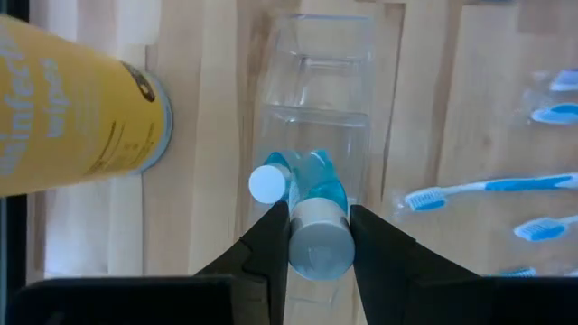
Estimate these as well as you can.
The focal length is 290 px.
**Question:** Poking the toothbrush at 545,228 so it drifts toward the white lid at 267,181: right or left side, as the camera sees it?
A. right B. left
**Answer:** A

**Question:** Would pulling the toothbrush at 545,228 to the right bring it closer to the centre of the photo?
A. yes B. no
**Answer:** B

